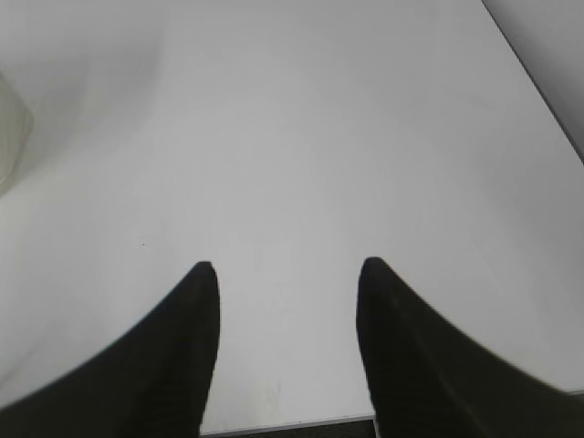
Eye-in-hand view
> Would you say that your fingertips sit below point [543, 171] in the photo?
Yes.
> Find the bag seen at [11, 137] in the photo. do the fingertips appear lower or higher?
The fingertips are lower in the photo.
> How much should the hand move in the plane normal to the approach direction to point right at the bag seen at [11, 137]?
You'd move 9.8 in to the left and 1.7 in down.
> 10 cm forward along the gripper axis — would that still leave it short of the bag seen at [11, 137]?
yes
